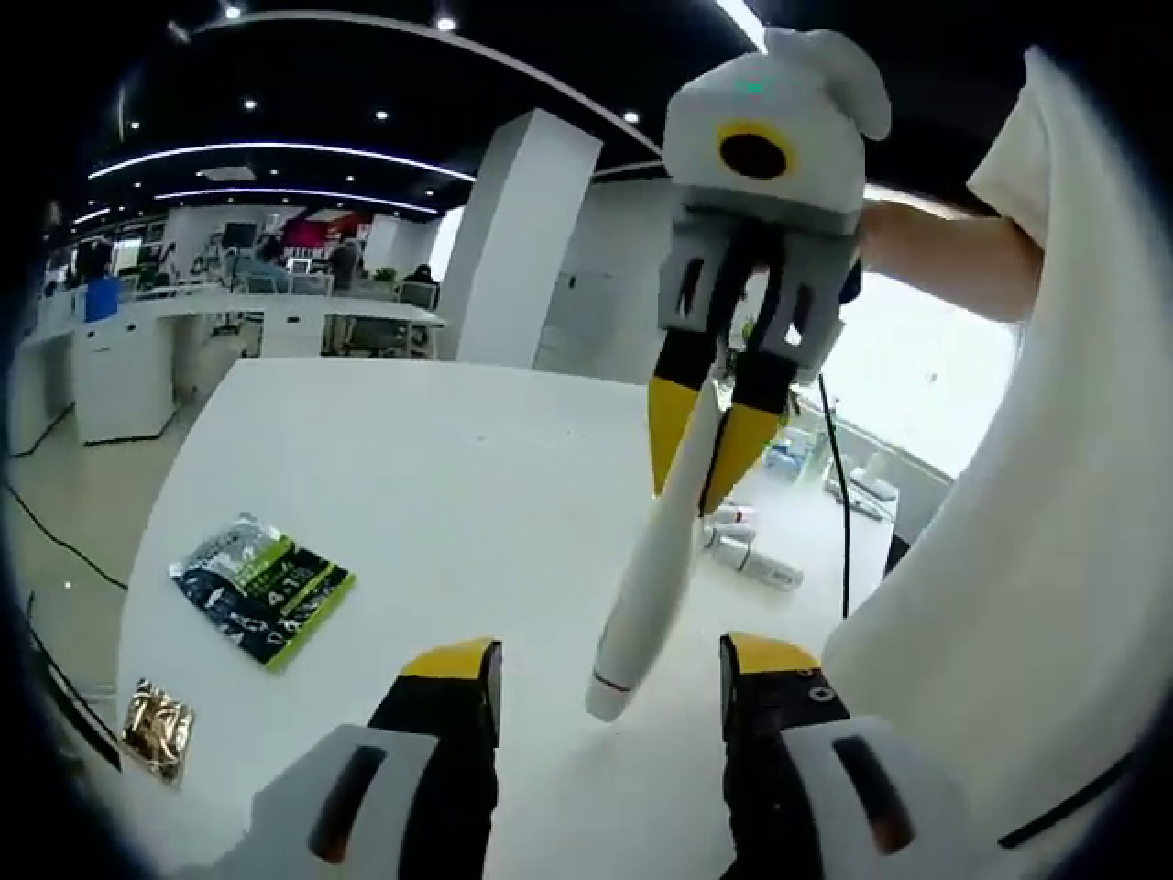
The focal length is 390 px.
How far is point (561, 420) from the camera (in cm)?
82.8
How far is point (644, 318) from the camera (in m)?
3.096
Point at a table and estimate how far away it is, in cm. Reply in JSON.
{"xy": [459, 459], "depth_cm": 52.0}
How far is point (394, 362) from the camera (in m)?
0.910
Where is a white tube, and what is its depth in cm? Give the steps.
Location: (647, 583)
Edges: (638, 545), (691, 565)
Size in the image = √((691 − 638)² + (565 − 545)²) = 57 px
Physical size ≈ 2.4 cm
Depth = focal length × physical size ÷ size in the image = 390 × 2.4 ÷ 57 = 16.4 cm
